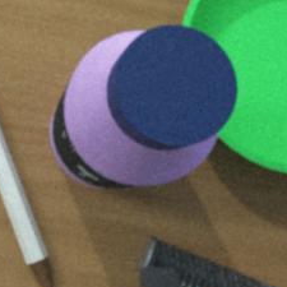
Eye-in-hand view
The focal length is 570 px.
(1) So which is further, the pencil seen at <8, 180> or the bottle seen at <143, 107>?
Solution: It would be the pencil.
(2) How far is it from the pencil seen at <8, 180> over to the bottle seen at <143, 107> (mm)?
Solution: Estimated: 104 mm.
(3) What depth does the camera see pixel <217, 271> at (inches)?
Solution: Pixel <217, 271> sits about 8.8 in away.
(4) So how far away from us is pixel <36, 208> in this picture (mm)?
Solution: Maybe 234 mm.
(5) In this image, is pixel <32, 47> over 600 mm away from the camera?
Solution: Nope.
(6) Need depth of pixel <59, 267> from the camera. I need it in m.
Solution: About 0.234 m from the camera.
